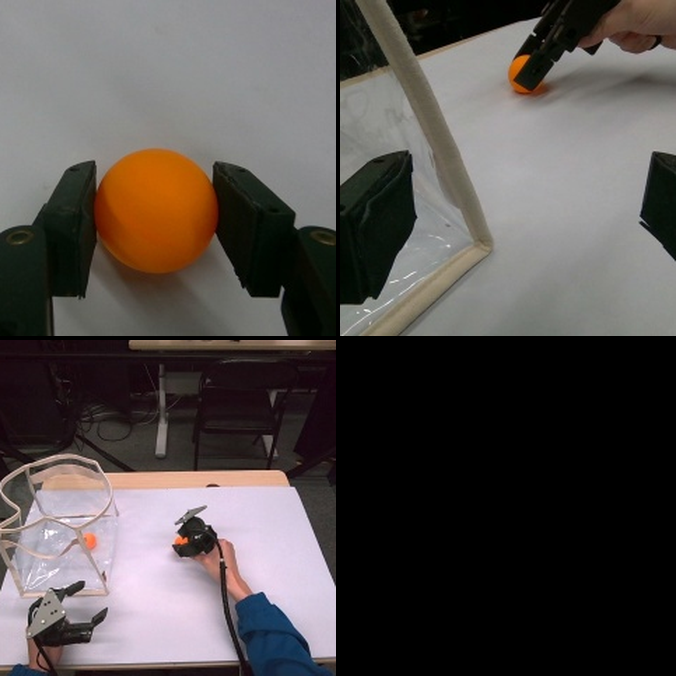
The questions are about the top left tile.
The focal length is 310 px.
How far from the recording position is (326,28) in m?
0.172

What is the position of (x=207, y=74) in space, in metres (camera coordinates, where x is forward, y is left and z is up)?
(0.148, -0.018, 0.044)

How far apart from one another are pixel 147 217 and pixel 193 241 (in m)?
0.014

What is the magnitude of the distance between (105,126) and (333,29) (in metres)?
0.134

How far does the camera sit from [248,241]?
0.074 metres

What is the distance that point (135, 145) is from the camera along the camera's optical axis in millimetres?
129

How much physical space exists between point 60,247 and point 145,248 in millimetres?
21

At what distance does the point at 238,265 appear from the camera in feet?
0.264

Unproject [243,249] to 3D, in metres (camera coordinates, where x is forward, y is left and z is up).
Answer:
(0.077, -0.018, -0.020)

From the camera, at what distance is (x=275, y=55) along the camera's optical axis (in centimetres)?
16.0

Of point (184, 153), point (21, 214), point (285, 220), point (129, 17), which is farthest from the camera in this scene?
point (129, 17)

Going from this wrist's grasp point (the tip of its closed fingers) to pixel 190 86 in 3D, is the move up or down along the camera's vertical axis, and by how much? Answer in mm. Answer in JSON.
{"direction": "up", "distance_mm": 45}

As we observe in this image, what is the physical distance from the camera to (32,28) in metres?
0.140

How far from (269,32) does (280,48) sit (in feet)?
0.035

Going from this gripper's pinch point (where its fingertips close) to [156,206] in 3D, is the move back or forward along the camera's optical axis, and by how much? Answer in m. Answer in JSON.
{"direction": "back", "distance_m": 0.039}

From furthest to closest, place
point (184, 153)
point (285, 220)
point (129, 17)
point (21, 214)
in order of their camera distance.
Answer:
point (129, 17)
point (184, 153)
point (21, 214)
point (285, 220)

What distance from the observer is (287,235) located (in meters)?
0.071

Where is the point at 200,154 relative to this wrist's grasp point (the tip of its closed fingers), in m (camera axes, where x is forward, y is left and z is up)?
(0.020, -0.019, 0.012)

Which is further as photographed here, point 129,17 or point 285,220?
point 129,17

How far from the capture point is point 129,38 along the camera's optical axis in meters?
0.148

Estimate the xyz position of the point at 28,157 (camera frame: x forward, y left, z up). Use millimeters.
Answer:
(118, 57, 4)

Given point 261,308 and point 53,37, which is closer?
point 261,308

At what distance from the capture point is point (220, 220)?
3.59 inches

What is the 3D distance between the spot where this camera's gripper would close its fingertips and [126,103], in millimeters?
44

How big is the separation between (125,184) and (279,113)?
0.098m

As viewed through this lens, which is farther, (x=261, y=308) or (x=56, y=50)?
(x=56, y=50)

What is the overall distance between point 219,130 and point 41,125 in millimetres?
77
